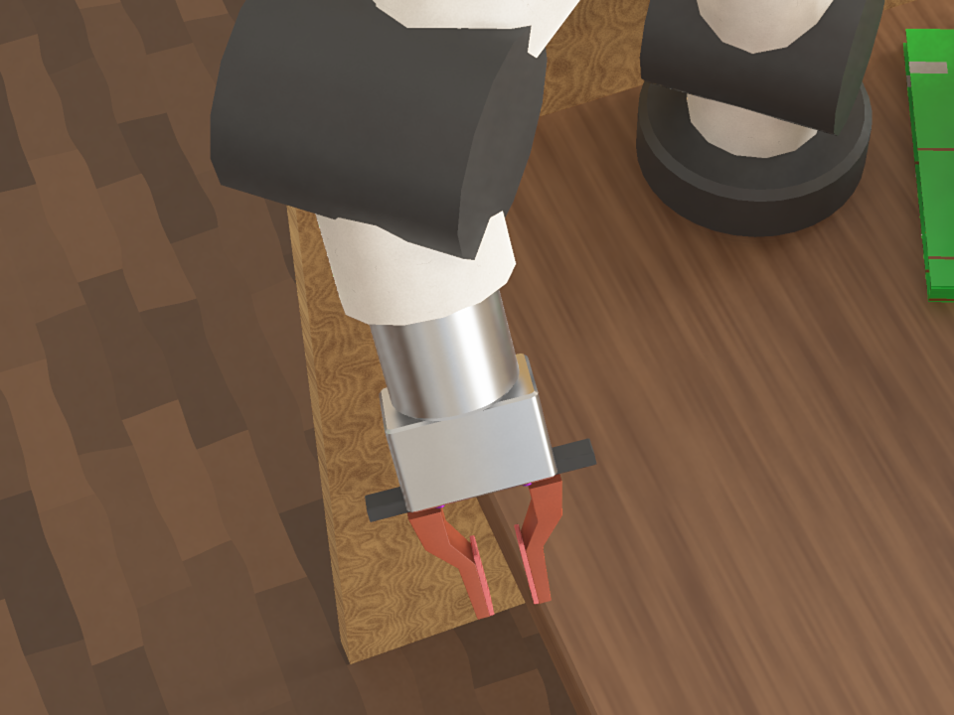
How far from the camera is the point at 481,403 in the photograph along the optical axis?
895 mm

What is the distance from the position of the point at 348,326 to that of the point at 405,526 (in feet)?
0.784

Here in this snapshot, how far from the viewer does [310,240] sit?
1330mm

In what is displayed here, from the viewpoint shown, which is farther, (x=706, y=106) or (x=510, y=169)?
(x=706, y=106)

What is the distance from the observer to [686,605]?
105.9 centimetres

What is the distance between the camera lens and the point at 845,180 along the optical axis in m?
1.163

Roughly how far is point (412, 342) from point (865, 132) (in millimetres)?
370

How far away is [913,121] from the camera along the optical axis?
1.215m

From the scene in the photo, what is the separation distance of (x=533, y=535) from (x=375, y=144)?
190mm

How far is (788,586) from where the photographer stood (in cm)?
106.3

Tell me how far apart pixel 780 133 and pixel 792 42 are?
0.071m

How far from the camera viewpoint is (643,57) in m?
1.115

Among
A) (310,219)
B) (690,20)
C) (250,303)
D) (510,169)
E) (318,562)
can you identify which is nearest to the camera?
(510,169)

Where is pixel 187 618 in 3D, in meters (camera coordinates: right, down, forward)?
(-0.208, 0.187, 1.745)

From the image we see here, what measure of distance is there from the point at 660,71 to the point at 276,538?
2.459ft

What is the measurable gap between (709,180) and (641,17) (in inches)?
6.61

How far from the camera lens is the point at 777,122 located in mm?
1140

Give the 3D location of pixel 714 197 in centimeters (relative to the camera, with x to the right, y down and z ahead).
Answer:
(11.2, -7.6, 115.3)

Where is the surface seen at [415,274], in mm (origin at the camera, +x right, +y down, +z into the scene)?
(-22, -29, 860)

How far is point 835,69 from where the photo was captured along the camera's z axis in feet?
3.551

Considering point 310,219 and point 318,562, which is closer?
point 310,219

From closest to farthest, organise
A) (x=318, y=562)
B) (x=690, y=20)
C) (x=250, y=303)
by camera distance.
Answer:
(x=690, y=20) → (x=318, y=562) → (x=250, y=303)
